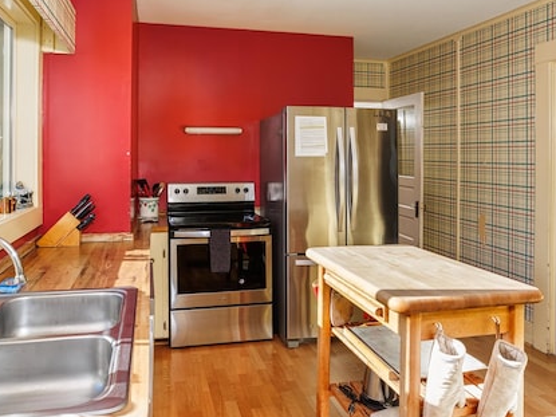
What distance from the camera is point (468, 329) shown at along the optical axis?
1.82m

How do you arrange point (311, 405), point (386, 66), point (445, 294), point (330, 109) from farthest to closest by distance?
point (386, 66) → point (330, 109) → point (311, 405) → point (445, 294)

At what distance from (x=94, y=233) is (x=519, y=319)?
2.41 metres

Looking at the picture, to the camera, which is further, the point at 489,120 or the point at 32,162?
the point at 489,120

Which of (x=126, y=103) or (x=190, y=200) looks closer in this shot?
(x=126, y=103)

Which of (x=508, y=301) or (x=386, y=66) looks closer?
(x=508, y=301)

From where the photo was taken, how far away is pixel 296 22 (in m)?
4.40

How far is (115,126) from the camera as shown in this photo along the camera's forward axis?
326 centimetres

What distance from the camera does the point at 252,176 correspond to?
187 inches

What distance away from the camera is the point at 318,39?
480 centimetres

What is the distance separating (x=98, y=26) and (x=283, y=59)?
190 cm

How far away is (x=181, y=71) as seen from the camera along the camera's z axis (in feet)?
15.0

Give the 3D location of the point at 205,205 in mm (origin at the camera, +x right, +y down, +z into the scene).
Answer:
(-562, -24, 4344)

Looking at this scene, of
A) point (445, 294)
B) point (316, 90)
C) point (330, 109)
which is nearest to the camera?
point (445, 294)

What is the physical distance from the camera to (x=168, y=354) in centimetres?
377

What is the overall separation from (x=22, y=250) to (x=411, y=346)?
2.00 meters

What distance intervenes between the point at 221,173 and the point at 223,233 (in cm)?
104

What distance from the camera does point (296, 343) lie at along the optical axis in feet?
12.8

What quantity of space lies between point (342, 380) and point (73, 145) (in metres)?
2.09

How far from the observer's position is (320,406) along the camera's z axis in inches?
106

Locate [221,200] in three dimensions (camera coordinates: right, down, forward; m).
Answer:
(-0.44, -0.07, 4.38)

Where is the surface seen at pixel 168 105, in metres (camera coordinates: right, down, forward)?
(-0.90, -0.86, 4.56)

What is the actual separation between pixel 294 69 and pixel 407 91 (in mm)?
1360
